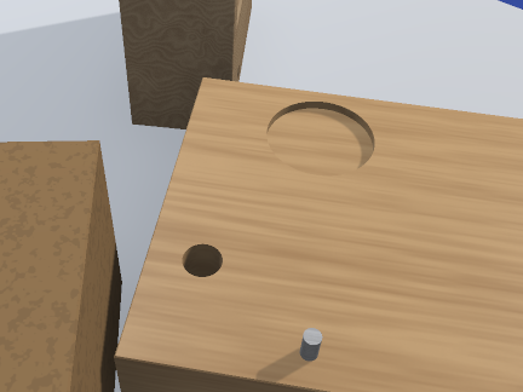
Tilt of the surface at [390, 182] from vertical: 90°
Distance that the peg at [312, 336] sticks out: 0.01 m
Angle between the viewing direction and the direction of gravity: 42°
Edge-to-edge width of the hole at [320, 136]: 0.05 m
